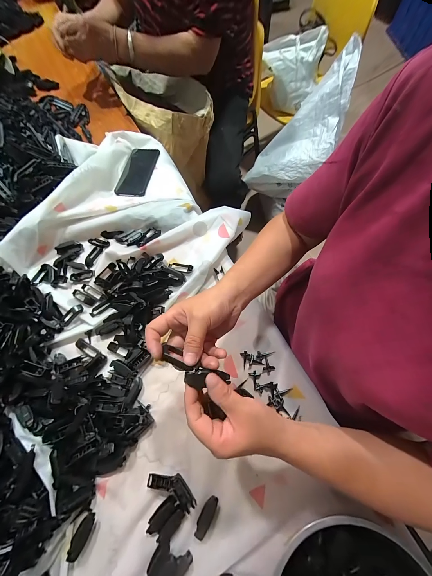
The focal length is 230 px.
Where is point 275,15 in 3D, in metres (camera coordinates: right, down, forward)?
(0.368, -1.695, 1.404)

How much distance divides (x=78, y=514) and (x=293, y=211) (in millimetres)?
553

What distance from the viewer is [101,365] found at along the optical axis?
0.42 meters

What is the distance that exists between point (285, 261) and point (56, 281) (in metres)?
0.47

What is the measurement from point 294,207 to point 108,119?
2.082ft

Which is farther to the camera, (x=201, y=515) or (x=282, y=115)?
(x=282, y=115)

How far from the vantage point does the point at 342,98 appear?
0.74 metres

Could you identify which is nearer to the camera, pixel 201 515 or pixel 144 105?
pixel 201 515

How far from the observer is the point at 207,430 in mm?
223

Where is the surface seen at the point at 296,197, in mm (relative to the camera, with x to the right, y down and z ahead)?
(116, -132, 328)

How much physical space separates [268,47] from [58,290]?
1.14 meters

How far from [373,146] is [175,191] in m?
0.42

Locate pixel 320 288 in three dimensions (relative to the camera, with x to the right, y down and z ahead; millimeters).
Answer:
(128, 0, 277)

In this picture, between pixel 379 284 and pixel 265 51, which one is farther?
pixel 265 51

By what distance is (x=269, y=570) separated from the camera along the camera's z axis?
1.019 ft

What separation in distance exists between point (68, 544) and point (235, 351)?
1.206ft

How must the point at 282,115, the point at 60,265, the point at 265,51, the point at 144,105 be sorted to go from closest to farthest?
the point at 60,265, the point at 144,105, the point at 265,51, the point at 282,115

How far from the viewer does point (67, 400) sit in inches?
14.86

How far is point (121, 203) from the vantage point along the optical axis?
51.1cm

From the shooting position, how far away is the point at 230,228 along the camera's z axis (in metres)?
0.47

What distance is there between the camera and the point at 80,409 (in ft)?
1.20

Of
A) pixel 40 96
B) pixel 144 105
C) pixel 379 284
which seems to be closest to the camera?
pixel 379 284

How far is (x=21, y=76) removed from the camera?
729 mm
